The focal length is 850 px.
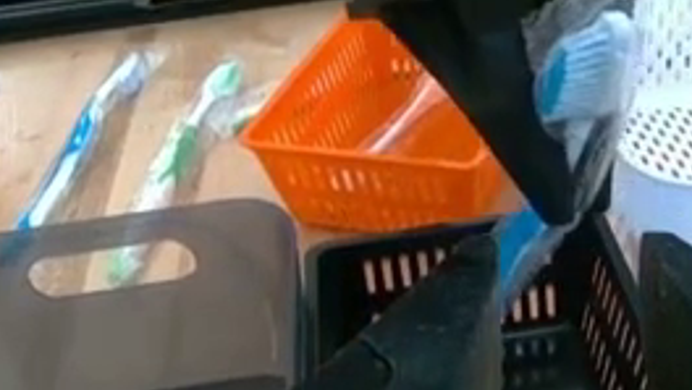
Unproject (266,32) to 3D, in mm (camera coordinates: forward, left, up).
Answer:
(593, 53, 113)

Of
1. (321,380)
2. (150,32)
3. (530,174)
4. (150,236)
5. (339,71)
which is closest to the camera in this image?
(321,380)

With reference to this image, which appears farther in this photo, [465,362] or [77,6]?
[77,6]

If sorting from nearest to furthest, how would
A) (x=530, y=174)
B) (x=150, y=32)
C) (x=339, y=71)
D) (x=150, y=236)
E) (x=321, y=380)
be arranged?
(x=321, y=380)
(x=530, y=174)
(x=150, y=236)
(x=339, y=71)
(x=150, y=32)

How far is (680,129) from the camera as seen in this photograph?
1.425 ft

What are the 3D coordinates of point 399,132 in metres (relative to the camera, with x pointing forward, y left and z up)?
(0.420, -0.028, 0.031)

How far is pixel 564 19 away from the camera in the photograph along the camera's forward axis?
0.677 ft

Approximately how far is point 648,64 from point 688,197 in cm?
19.9

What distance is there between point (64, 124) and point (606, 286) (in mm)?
357

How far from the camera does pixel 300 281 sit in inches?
11.91

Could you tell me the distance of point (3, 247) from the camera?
0.316 meters

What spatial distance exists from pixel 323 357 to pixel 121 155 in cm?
24.4

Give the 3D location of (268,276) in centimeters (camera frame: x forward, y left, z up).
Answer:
(31.9, 2.6, -2.9)

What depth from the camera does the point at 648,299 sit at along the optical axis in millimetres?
95

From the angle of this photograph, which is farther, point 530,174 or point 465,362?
point 530,174

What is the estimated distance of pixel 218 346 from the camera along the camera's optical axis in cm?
34.1

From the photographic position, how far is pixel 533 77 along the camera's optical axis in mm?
208

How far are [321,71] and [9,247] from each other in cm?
18.2

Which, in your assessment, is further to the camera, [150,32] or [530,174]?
[150,32]

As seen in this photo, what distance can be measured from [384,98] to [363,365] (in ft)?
1.389

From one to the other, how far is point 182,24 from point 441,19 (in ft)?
1.466

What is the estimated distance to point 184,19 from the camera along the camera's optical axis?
0.627 meters

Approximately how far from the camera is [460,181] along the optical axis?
35.4cm
